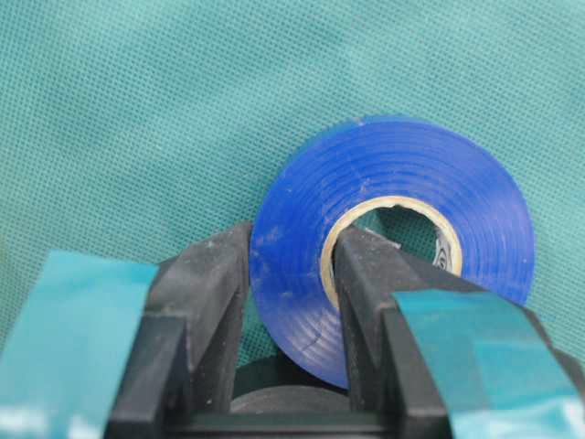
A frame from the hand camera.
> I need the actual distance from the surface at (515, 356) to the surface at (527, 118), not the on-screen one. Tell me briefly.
As the crow flies, the surface at (515, 356) to the surface at (527, 118) is 10.9cm.
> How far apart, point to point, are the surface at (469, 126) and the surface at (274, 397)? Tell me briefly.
The distance from the surface at (469, 126) to the surface at (274, 397) is 9.6cm.
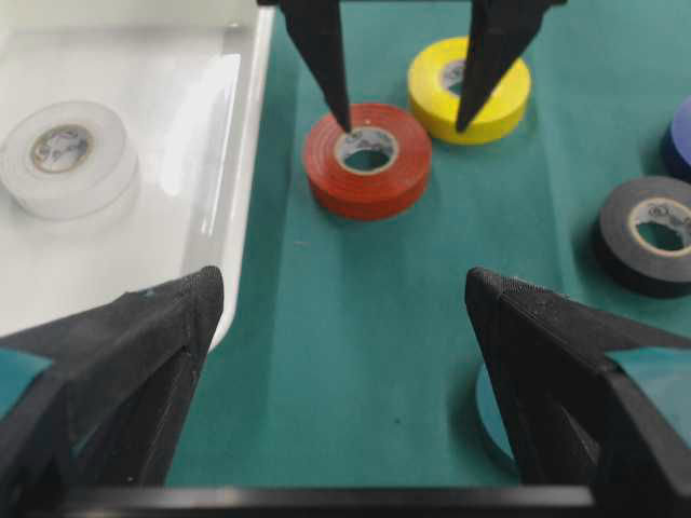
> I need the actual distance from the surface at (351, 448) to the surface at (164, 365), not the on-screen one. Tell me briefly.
As the crow flies, the surface at (351, 448) to the surface at (164, 365) is 20.2cm.
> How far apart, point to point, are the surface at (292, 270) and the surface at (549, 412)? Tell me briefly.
The distance from the surface at (292, 270) to the surface at (549, 412) is 25.5cm.
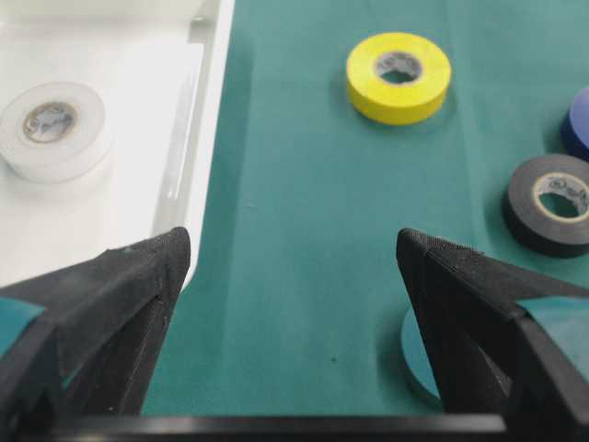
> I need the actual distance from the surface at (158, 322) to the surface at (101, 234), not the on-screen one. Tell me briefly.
As the crow flies, the surface at (158, 322) to the surface at (101, 234) is 25.3cm.
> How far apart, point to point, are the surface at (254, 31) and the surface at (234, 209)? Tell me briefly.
The distance from the surface at (254, 31) to the surface at (234, 209) is 16.9cm.
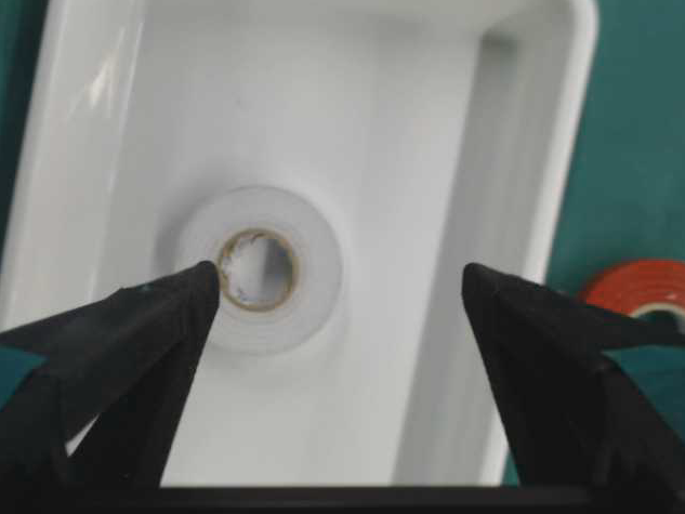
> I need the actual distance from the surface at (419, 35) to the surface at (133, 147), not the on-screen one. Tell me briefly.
As the crow flies, the surface at (419, 35) to the surface at (133, 147) is 14.4cm.
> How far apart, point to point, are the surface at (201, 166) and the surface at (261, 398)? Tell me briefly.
The distance from the surface at (201, 166) to the surface at (261, 398) is 11.4cm.
